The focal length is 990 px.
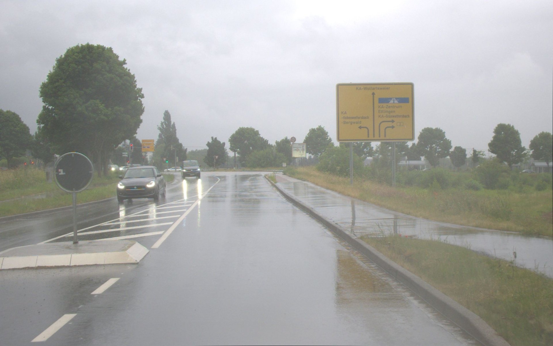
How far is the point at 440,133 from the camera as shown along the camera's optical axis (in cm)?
4556

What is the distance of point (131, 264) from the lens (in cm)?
1457

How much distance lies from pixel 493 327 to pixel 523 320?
265 millimetres

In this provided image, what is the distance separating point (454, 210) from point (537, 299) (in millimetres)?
14219

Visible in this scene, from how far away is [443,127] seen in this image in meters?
45.6

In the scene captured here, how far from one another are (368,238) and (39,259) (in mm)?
5962

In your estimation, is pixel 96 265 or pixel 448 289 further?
pixel 96 265

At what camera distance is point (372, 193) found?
1319 inches

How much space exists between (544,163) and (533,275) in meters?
33.9

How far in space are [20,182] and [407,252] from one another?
129ft

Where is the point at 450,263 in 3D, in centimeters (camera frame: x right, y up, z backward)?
(238, -127, -1337)

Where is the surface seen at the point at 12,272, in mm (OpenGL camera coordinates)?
(-3834, -1491, -14440)

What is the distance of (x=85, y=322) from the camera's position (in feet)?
31.5

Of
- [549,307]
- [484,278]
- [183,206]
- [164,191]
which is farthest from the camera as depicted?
[164,191]

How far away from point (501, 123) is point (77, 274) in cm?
3349

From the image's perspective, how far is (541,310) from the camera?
9.12m

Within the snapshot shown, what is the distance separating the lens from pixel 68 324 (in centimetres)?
948

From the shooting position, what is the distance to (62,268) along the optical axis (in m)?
14.5

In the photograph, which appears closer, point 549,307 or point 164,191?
point 549,307

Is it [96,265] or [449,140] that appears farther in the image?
[449,140]

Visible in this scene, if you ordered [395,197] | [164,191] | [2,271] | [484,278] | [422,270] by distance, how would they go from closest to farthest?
[484,278] < [422,270] < [2,271] < [395,197] < [164,191]

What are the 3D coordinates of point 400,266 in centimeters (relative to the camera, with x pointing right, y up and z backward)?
(176, -135, -1377)

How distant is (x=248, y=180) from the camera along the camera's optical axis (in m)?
46.1
